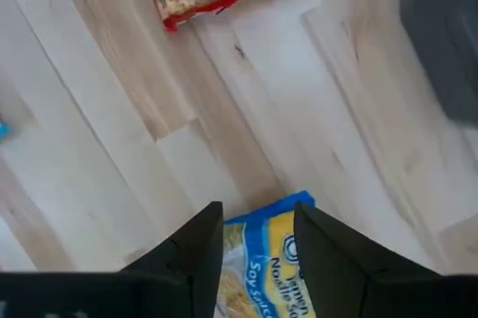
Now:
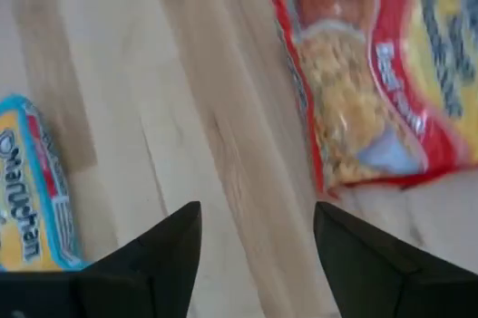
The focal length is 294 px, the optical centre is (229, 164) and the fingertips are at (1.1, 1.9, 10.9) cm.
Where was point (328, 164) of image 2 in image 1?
[159, 1]
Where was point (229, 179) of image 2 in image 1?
[101, 36]
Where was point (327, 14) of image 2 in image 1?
out of view
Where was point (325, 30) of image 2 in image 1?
out of view
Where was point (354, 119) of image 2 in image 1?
out of view
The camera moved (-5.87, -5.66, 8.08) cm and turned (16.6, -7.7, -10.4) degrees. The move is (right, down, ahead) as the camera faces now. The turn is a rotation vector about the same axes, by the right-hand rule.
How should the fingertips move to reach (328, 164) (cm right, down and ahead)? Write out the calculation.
In image 1: (159, 1)
Lens distortion: small
Corrected for the turn = (159, 1) rotated by (-16.6, 7.7, 10.4) degrees = (224, 96)
Parallax in x = 224 - 328 = -104 px
Pixels from centre = 224 - 229 = -5 px
Depth = (focal length × move right - pixels from centre × move ahead) / parallax = (294 × (-5.87) - (-5) × 8.08) / (-104) = (-1725.78 - (-40.4)) / (-104) = -1685.38 / (-104) = 16.2 cm
Right of the camera = (x - centre x) × depth / focal length = (328 - 229) × 16.2 / 294 = 5.5 cm
Down from the camera = (y - centre y) × depth / focal length = (164 - 164) × 16.2 / 294 = 0.0 cm
Offset = (right, down, depth) - fingertips = (5.5, 0.0, 16.2) - (1.1, 1.9, 10.9) = (4.4, -1.9, 5.3) cm
Between the fingers? no
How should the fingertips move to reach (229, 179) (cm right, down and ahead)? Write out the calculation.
In image 1: (101, 36)
Lens distortion: small
Corrected for the turn = (101, 36) rotated by (-16.6, 7.7, 10.4) degrees = (169, 116)
Parallax in y = 116 - 179 = -63 px
Pixels from centre = 116 - 164 = -48 px
Depth = (focal length × move down - pixels from centre × move ahead) / parallax = (294 × (-5.66) - (-48) × 8.08) / (-63) = (-1664.04 - (-387.84)) / (-63) = -1276.2 / (-63) = 20.3 cm
Right of the camera = (x - centre x) × depth / focal length = (229 - 229) × 20.3 / 294 = 0.0 cm
Down from the camera = (y - centre y) × depth / focal length = (179 - 164) × 20.3 / 294 = 1.0 cm
Offset = (right, down, depth) - fingertips = (0.0, 1.0, 20.3) - (1.1, 1.9, 10.9) = (-1.1, -0.9, 9.4) cm
Between the fingers? no
